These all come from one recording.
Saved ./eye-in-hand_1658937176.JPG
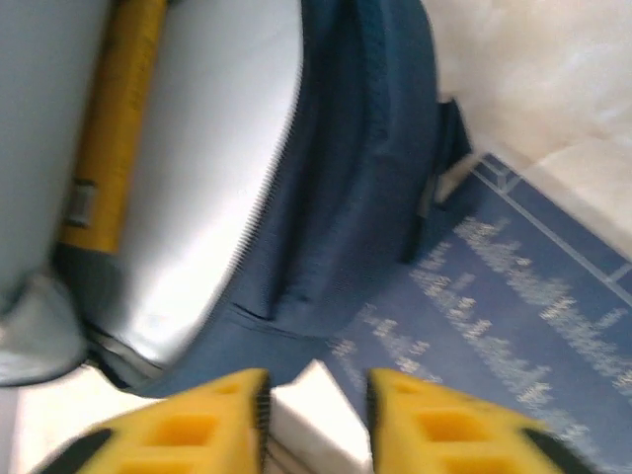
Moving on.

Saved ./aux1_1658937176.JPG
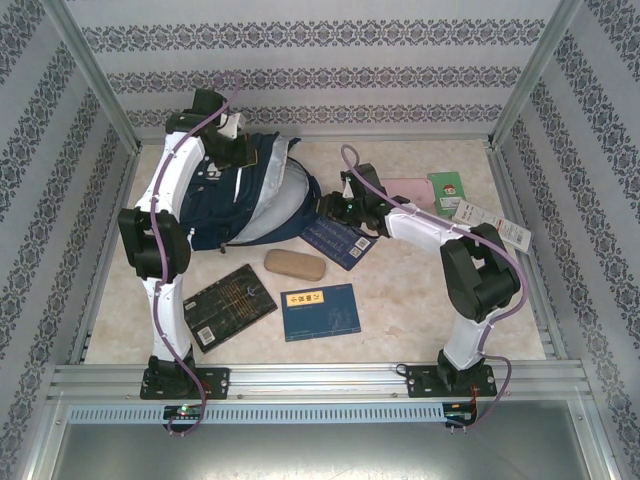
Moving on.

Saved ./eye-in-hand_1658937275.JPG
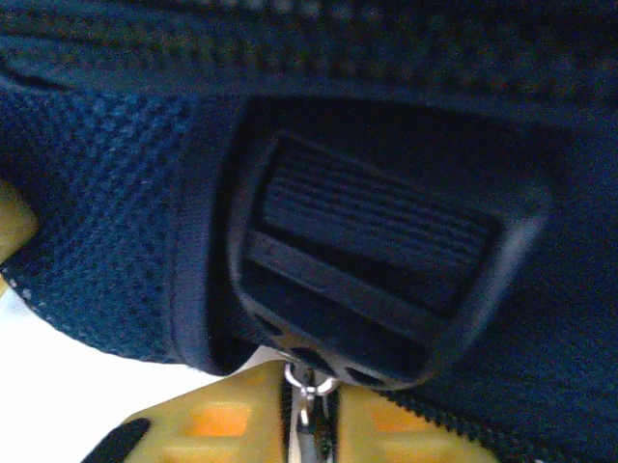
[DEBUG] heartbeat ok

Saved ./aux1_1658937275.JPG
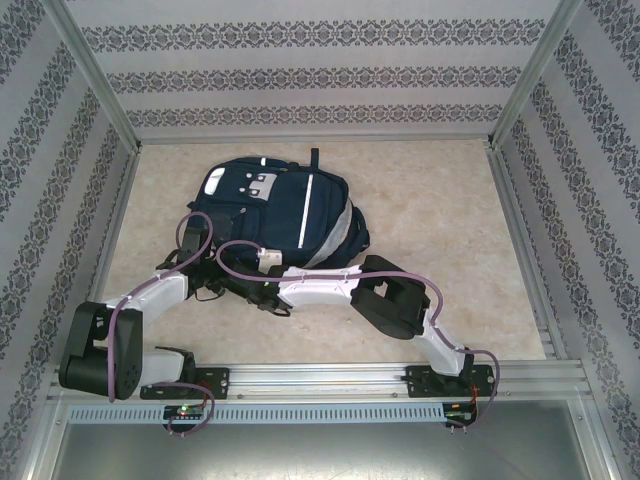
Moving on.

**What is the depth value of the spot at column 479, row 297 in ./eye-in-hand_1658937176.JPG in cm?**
16.9cm

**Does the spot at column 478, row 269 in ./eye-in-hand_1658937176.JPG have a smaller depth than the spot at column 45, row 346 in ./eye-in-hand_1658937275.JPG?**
no

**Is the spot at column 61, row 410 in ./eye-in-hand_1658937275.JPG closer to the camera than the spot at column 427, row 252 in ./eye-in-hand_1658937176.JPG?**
yes

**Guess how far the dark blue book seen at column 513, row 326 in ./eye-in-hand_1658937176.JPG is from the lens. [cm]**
15.9cm

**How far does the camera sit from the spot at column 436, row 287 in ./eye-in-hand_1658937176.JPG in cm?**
18.1cm

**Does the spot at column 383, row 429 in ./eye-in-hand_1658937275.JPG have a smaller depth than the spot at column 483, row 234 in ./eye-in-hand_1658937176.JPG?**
yes

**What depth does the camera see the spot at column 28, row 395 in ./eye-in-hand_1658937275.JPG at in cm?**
11.3cm

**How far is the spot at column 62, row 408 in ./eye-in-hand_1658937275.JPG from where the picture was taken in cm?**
11.1cm

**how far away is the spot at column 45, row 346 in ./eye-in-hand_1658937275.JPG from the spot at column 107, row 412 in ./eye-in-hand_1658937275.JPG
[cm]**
2.8cm

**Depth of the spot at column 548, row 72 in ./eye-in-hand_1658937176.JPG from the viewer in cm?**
15.9cm

